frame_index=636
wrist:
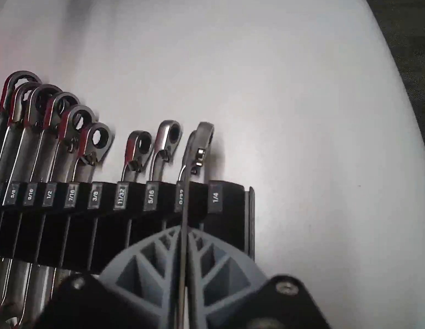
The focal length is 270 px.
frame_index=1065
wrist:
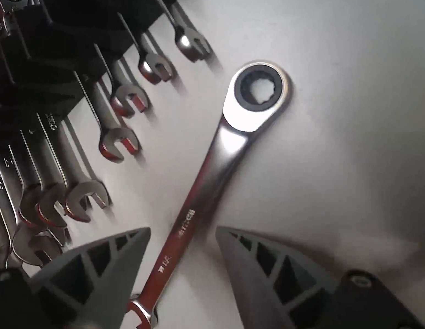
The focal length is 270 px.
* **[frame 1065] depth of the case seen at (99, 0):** 8.9 centimeters
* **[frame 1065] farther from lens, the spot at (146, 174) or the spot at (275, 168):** the spot at (146, 174)
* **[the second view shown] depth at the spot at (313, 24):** 9.0 centimeters
